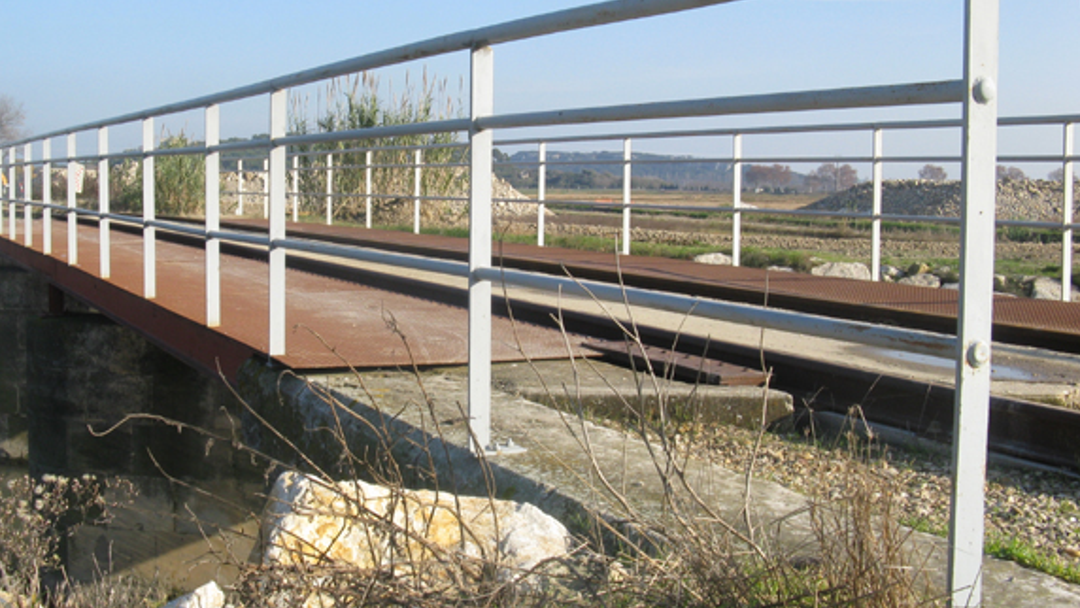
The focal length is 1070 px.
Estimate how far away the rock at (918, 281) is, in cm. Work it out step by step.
Edges: (898, 280), (940, 283)
Physical size ~ 37.4 cm
Apparent size = sqrt((940 - 898)**2 + (283 - 280)**2) = 42 px
Distance = focal length * physical size / apparent size = 1070 * 37.4 / 42 = 952.8 cm
